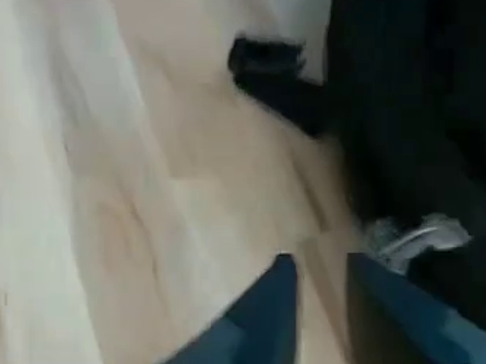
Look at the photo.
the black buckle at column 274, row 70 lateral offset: 0.6 inches left.
